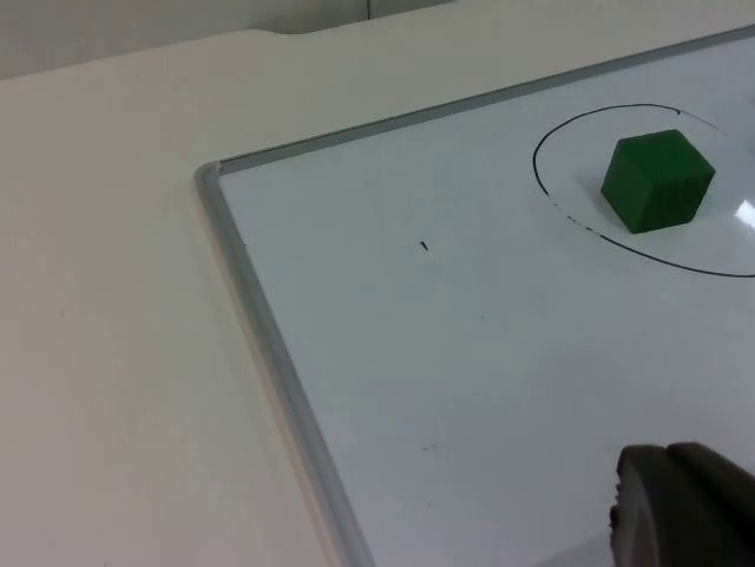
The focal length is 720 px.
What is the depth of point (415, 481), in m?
0.405
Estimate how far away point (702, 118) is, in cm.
62.6
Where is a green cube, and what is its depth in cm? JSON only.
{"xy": [658, 177], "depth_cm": 49.8}
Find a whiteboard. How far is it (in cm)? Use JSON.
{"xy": [470, 331], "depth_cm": 47.5}
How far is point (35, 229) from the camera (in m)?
0.539
